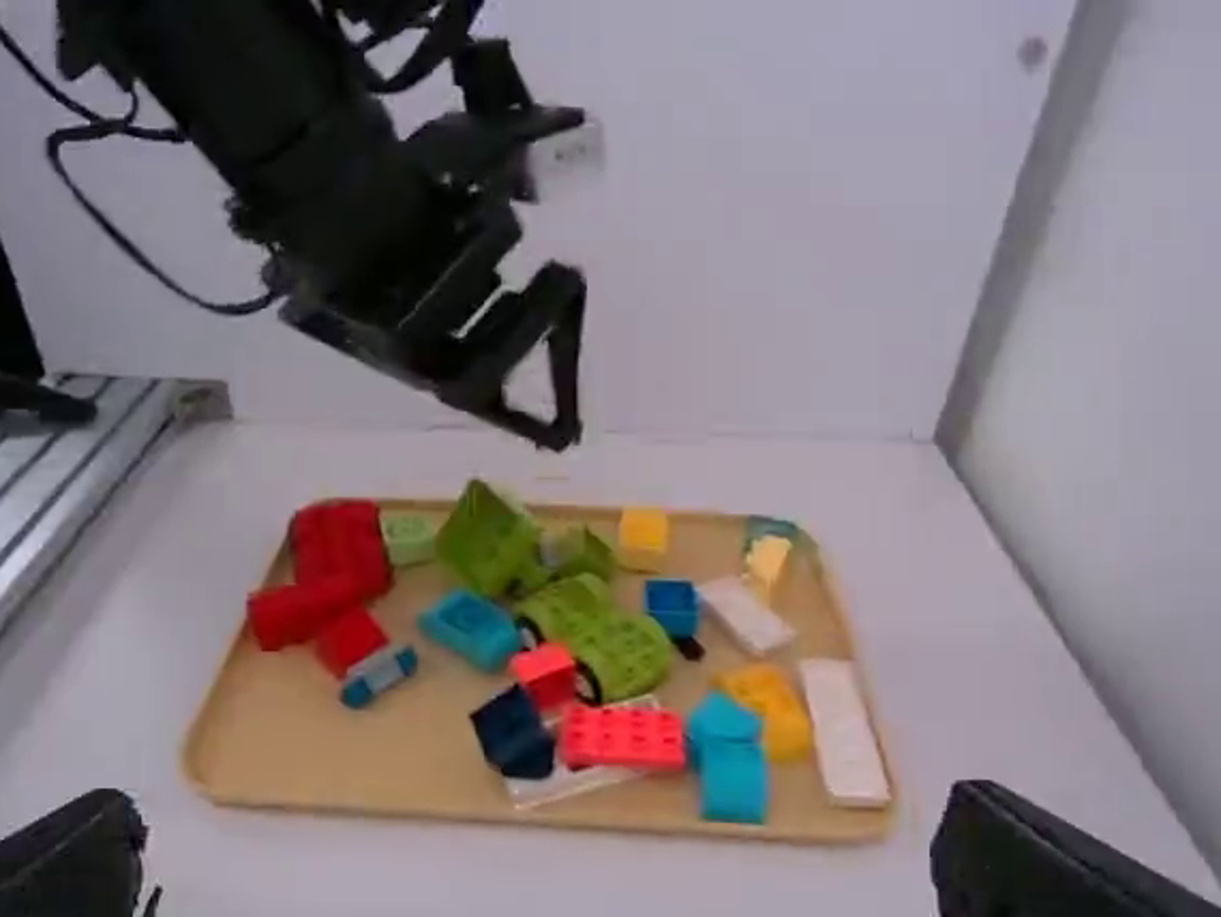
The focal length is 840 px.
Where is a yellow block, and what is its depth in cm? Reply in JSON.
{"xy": [761, 686], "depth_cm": 47.8}
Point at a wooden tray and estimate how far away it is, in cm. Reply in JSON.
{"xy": [270, 740], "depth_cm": 46.3}
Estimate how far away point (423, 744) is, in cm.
46.3
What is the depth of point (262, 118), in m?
0.247
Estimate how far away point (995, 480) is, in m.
0.682
